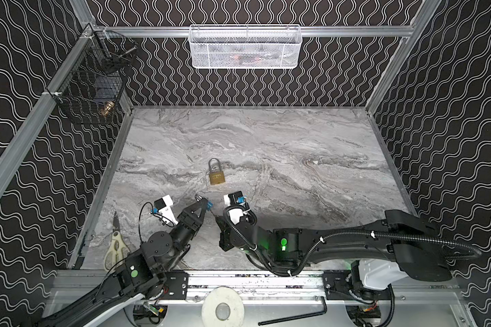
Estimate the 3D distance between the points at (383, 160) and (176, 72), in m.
0.958
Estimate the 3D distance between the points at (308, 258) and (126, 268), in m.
0.427
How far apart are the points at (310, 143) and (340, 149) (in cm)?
12.7
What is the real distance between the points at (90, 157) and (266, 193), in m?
0.678
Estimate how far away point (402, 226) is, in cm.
44.4
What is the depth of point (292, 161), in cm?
104.3
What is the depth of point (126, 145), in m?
1.094
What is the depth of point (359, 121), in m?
1.182
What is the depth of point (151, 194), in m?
0.954
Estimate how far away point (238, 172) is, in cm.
101.0
